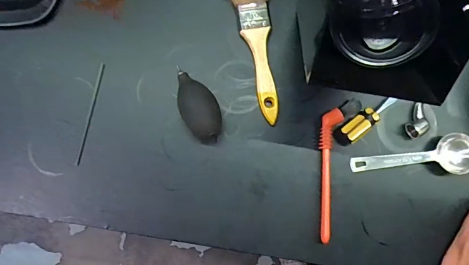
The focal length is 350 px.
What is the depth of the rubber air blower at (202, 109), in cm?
38.5
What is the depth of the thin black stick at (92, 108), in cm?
40.0
